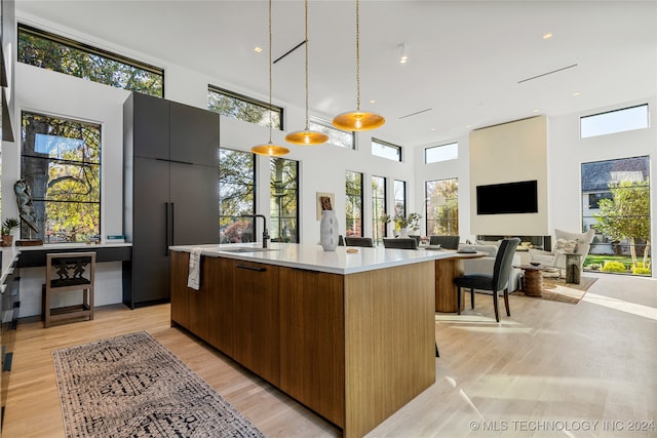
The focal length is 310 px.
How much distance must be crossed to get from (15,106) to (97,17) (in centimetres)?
139

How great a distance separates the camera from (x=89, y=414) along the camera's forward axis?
1.76 m

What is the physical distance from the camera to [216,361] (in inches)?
96.0

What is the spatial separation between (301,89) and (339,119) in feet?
11.7

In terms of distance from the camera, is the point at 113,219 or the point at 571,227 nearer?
the point at 113,219

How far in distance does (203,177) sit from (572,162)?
26.3 ft

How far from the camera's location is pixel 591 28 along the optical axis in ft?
13.2

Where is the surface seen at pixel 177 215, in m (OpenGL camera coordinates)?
(-2.12, 0.04, -4.35)

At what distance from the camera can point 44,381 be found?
2158mm

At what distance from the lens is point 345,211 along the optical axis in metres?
7.71

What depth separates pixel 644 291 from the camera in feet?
16.1

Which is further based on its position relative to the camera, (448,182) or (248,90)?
(448,182)

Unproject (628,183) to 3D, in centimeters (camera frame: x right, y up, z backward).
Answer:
(632, 76, -654)

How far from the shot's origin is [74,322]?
348cm

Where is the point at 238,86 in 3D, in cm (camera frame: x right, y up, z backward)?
(-164, 242, -568)

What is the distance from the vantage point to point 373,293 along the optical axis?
1.63 meters

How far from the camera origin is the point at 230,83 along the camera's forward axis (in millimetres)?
5555

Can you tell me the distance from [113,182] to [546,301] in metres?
6.20

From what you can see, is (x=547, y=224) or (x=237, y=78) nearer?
(x=237, y=78)

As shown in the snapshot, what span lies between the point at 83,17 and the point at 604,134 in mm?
9572

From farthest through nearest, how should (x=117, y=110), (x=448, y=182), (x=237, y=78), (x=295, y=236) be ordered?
1. (x=448, y=182)
2. (x=295, y=236)
3. (x=237, y=78)
4. (x=117, y=110)

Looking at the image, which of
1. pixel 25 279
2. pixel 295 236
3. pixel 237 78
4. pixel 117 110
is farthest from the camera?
pixel 295 236

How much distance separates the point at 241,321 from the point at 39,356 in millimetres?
1850
